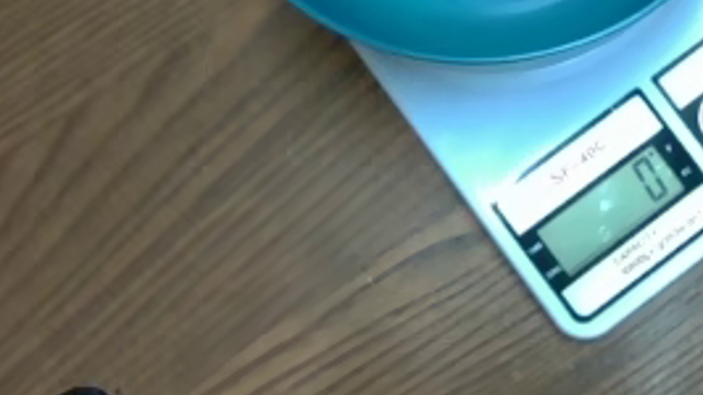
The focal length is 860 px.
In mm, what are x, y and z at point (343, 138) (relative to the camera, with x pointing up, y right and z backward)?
(23, -2, -341)

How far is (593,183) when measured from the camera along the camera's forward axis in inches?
11.59

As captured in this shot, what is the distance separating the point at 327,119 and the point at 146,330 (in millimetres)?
104

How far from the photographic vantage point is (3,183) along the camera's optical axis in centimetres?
37.2

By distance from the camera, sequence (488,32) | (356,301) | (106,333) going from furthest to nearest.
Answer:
(106,333), (356,301), (488,32)

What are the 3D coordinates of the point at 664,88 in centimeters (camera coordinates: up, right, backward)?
(3.9, 11.2, -29.1)

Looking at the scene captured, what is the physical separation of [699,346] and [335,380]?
134mm

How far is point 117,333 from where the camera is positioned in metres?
0.352

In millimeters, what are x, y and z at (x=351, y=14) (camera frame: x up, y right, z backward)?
(59, 1, -278)

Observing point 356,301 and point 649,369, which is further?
point 356,301

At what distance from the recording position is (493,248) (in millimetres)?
320

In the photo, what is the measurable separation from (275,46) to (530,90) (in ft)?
0.357

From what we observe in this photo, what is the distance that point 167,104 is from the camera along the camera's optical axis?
1.183 ft

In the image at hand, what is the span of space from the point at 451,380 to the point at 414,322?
0.99 inches

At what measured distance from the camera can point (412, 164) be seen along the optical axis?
1.090ft

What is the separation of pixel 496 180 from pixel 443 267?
0.139ft

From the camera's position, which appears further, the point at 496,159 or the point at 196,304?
the point at 196,304

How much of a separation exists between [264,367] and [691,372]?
0.514 ft

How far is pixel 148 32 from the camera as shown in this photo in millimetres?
367

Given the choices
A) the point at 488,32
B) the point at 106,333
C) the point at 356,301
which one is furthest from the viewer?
the point at 106,333

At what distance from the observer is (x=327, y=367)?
33.0cm

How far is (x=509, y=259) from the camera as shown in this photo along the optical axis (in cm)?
31.8

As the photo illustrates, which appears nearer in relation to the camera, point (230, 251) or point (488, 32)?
point (488, 32)
